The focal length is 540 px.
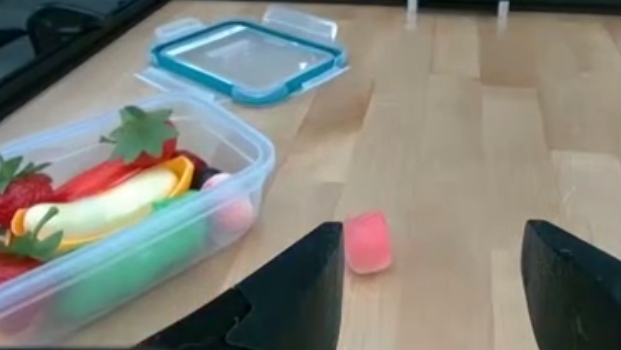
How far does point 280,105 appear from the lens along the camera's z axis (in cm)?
45.0

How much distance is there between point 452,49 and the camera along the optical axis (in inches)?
20.68

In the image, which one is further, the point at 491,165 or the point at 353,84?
the point at 353,84

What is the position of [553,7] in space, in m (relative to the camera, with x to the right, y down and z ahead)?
(0.286, -0.197, 0.597)

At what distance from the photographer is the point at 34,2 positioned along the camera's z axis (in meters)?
3.357

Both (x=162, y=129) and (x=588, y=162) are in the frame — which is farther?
(x=588, y=162)

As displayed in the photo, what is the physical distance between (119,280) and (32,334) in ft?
0.131

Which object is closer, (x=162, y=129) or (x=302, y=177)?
(x=162, y=129)

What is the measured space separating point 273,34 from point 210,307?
0.512m

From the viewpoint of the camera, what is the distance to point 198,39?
560 millimetres

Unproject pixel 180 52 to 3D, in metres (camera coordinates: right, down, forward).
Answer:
(-0.123, -0.118, 0.535)

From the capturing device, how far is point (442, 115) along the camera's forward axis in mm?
420

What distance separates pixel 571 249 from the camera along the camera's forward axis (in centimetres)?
8.6

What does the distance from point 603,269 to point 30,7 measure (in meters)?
3.753

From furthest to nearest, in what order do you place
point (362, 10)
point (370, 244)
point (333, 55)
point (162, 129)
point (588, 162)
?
point (362, 10) → point (333, 55) → point (588, 162) → point (162, 129) → point (370, 244)

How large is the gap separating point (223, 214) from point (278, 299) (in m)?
0.219

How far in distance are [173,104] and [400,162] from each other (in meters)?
0.154

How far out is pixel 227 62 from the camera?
513 millimetres

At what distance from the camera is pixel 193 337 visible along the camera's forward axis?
6.5 centimetres

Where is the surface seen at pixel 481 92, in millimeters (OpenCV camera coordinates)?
(148, -71, 448)

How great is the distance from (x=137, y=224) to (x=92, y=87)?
0.282 metres

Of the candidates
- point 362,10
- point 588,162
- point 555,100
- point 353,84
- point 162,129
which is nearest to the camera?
point 162,129

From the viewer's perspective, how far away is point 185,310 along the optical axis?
0.919 feet
